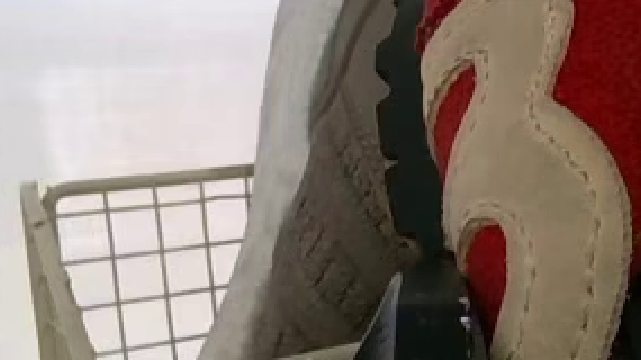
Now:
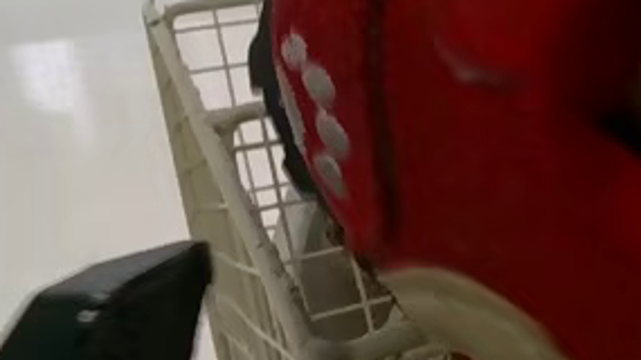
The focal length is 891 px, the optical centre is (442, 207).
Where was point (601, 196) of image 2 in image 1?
moved
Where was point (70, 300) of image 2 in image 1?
on the gripper
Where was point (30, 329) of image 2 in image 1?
on the gripper
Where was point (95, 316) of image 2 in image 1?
on the gripper
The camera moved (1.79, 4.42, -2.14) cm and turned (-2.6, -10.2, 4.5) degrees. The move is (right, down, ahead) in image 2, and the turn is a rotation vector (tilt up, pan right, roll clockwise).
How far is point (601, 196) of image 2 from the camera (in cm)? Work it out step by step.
Same point in image 1: it moved, so can't triangulate
Estimated depth ≈ 6.8 cm
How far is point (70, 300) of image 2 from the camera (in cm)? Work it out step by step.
Same point in image 1: it moves with the camera, so can't triangulate
Estimated depth ≈ 7.6 cm
